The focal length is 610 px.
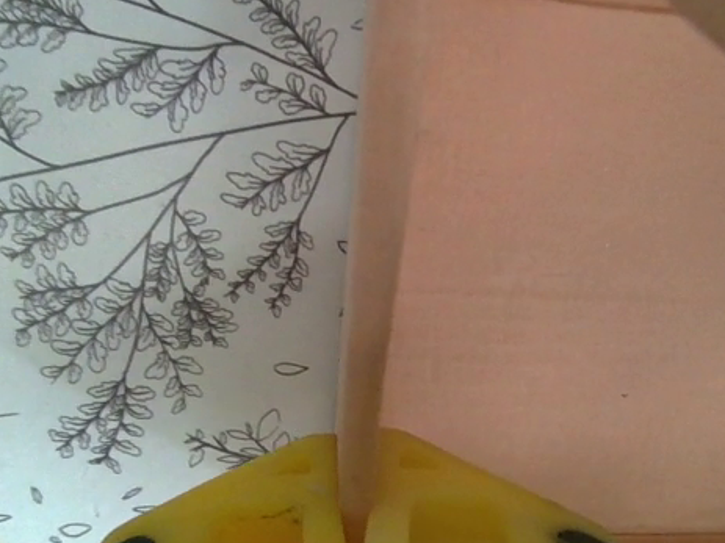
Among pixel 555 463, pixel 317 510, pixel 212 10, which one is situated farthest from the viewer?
pixel 555 463

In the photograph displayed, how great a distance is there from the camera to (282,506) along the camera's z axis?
0.237 ft

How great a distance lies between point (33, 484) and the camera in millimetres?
109

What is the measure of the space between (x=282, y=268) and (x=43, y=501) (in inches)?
2.42

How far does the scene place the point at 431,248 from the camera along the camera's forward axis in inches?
4.08

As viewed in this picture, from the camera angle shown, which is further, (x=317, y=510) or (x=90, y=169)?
(x=90, y=169)

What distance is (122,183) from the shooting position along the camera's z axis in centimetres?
9.7

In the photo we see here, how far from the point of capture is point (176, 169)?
0.097 metres

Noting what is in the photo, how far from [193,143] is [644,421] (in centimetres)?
9.7

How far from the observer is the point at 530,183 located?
10.3 cm

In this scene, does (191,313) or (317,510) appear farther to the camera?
(191,313)

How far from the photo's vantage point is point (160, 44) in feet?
0.302

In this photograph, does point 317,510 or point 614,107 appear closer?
point 317,510

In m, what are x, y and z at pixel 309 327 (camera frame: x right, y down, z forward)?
(-0.009, 0.010, 0.108)

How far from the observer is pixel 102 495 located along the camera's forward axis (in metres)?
0.111

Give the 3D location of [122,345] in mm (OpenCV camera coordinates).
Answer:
(-41, 13, 104)

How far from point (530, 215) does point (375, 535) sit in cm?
6.1

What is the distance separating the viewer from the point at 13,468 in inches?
4.24

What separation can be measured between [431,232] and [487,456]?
45 mm

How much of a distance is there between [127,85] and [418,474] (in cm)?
7.2

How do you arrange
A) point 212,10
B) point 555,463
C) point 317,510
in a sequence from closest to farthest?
point 317,510 → point 212,10 → point 555,463

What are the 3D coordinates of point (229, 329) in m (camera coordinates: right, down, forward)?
(-0.023, 0.010, 0.106)

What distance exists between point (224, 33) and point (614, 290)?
79 millimetres
